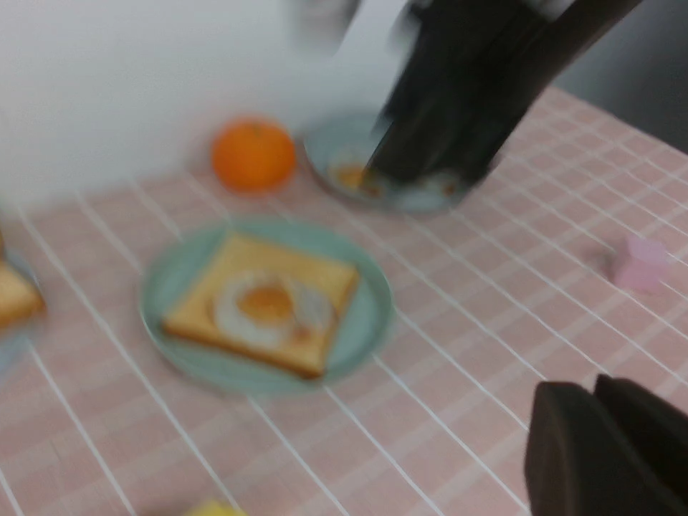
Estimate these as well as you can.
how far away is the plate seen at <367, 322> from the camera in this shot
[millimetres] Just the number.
493
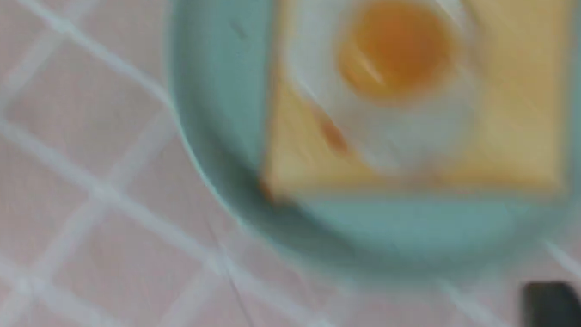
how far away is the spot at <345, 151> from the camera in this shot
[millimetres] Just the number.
282
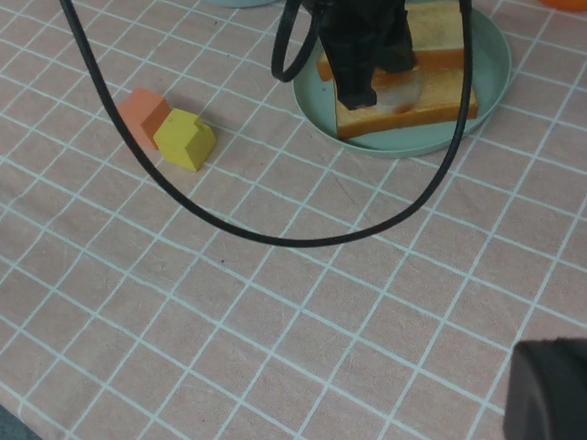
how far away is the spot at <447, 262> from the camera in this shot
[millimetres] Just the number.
494
